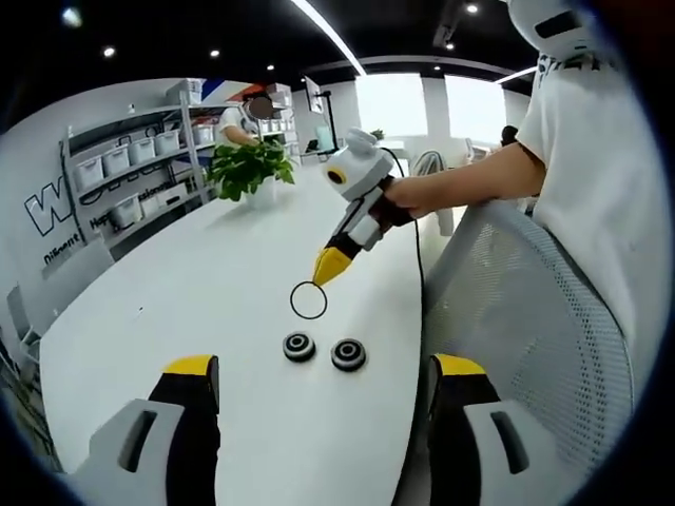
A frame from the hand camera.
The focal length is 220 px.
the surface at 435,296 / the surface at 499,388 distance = 21.1 cm
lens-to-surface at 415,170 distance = 96.1 cm
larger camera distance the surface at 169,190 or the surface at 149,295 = the surface at 169,190
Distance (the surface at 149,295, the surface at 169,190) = 219.8 cm
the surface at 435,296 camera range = 34.2 cm
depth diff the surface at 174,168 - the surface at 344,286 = 172.1 cm
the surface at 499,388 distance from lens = 13.9 cm
